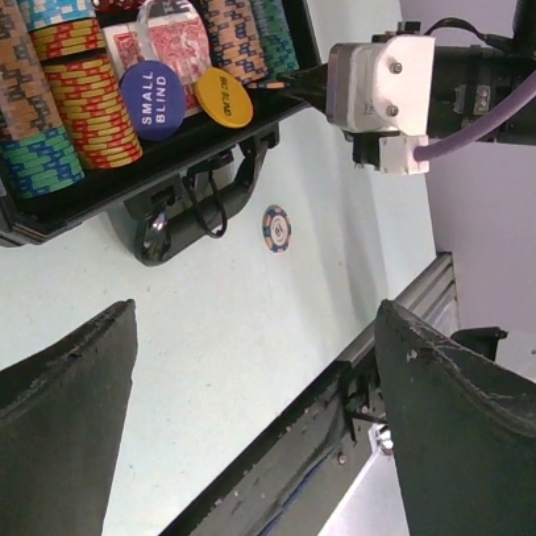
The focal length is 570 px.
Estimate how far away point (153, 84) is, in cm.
33.8
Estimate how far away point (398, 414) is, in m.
0.123
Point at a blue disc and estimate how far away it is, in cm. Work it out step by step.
Pixel: (153, 94)
Edges: (142, 63), (169, 136)
Span in the image = √((169 − 142)² + (136 − 63)²) = 78 px
Actual span ≈ 4.5 cm
Depth = focal length × actual span / span in the image = 570 × 4.5 / 78 = 32.9 cm
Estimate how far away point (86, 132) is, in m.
0.297
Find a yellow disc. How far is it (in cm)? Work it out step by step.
Pixel: (220, 92)
Edges: (201, 76), (248, 122)
Span in the image = √((248 − 201)² + (122 − 76)²) = 66 px
Actual span ≈ 4.4 cm
Depth = focal length × actual span / span in the image = 570 × 4.4 / 66 = 38.0 cm
